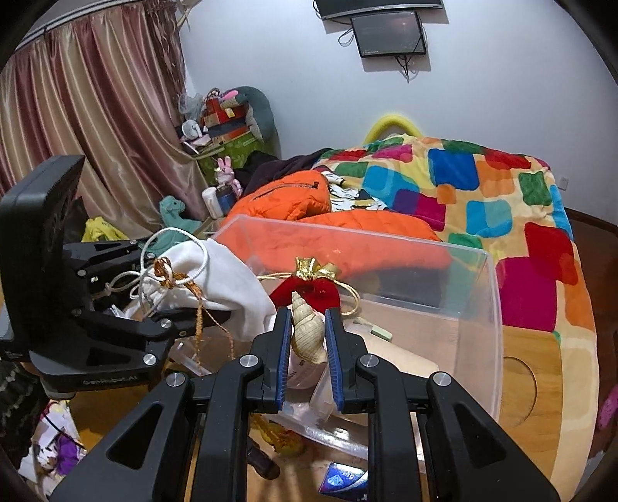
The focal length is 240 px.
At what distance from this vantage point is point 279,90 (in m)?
1.421

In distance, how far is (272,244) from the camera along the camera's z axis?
0.256 meters

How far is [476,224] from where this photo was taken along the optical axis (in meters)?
0.455

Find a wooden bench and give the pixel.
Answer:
(533, 386)

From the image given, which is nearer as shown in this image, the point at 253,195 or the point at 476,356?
the point at 476,356

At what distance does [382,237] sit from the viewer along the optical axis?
0.188 m

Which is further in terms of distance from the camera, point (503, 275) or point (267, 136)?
point (267, 136)

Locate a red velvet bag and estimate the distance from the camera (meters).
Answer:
[309,287], 0.222 meters

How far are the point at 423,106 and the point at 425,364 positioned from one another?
155.0 centimetres

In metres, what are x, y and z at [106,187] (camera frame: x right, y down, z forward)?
(-1.405, -0.493, 1.205)

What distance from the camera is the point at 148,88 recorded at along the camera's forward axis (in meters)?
1.209

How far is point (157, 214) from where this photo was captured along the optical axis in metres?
1.638

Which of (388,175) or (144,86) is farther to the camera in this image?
(144,86)

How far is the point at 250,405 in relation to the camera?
2.45 inches

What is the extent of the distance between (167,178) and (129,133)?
1.661 ft

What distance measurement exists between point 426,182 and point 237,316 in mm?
634

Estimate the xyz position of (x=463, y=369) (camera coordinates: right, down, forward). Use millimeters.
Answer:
(119, 85, 134)

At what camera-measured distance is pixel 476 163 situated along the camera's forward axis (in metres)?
0.497

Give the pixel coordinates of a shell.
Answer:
[304, 328]

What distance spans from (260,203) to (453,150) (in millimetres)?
592
